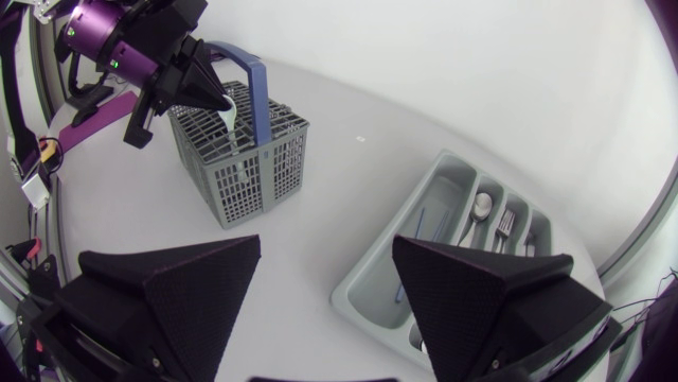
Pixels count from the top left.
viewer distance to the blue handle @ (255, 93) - 21.9 cm
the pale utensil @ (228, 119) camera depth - 25.3 cm
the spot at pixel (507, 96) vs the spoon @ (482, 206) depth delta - 11.0 cm
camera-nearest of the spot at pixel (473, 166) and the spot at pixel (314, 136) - The spot at pixel (473, 166)
